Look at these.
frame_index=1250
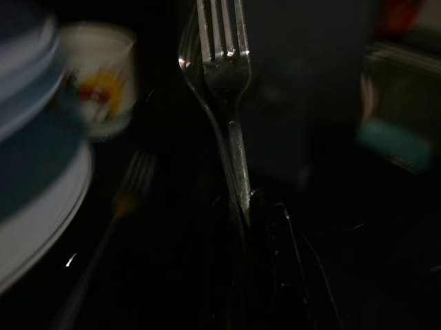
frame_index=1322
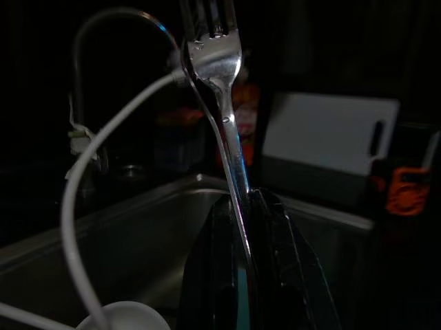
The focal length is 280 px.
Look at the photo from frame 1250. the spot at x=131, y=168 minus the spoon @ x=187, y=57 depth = 13.3 cm.
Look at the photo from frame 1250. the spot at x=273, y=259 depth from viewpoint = 7.1 cm.
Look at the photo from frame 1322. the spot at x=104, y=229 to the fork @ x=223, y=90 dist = 41.3 cm.
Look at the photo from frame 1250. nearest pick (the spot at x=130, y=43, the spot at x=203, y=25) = The spot at x=203, y=25.
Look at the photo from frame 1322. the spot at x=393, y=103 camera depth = 61.3 cm.
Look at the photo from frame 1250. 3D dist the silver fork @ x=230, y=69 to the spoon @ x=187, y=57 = 2.0 cm.
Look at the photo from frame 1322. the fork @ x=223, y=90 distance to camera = 11.6 cm.
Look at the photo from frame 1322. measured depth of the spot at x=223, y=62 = 11.7 cm.
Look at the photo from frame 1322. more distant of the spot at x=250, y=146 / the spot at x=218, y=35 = The spot at x=250, y=146.
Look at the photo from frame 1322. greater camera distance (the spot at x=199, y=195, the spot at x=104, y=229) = The spot at x=199, y=195.
